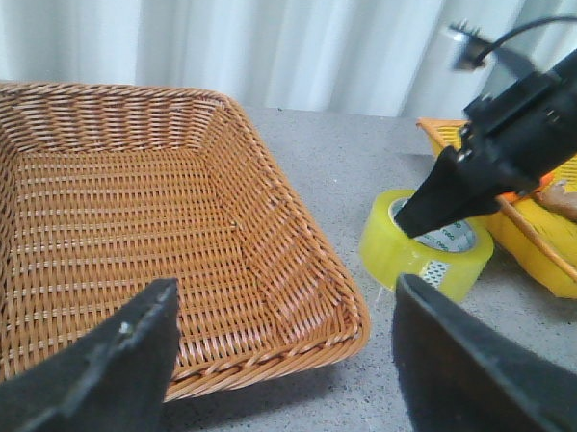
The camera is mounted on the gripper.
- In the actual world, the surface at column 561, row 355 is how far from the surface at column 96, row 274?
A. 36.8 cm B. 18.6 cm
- A
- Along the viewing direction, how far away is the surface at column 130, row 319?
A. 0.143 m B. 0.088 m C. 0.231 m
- B
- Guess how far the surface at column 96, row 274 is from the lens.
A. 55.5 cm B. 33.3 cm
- B
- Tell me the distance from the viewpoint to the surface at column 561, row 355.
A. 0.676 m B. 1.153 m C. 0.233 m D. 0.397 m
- D
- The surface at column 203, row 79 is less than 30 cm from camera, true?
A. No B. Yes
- A
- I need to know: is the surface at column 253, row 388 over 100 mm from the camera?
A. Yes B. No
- A
